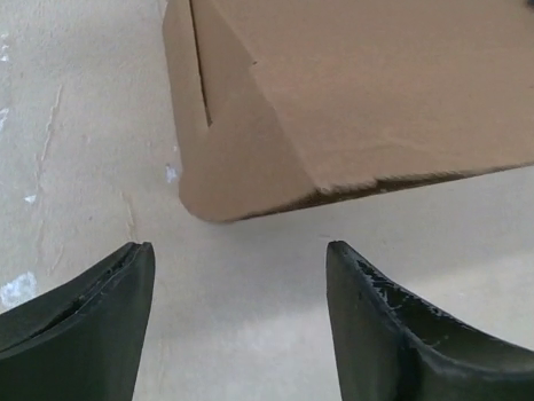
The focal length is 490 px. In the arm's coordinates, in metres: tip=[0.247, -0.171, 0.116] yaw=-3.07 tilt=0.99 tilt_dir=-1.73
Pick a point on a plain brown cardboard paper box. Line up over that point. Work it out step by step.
Plain brown cardboard paper box: pixel (369, 81)
Going straight down, the gripper lands at: (181, 244)
Offset right in the picture ≈ 0.026 m
Offset up in the picture ≈ 0.045 m
Picture right, in the arm's axes = (cos(yaw), sin(yaw)) = (cos(-3.07), sin(-3.07)) = (-0.997, -0.072)
Picture up, in the arm's axes = (-sin(yaw), cos(yaw)) = (0.072, -0.997)
Move = offset right * picture right + offset up * picture up = 0.026 * (-0.997, -0.072) + 0.045 * (0.072, -0.997) = (-0.023, -0.047) m
Target = tip + move = (0.247, -0.171) + (-0.023, -0.047) = (0.224, -0.218) m
Length of the move = sqrt((-0.023)^2 + (-0.047)^2) = 0.052 m
Already lined up (within 0.02 m)? 0.052 >= 0.02, so no
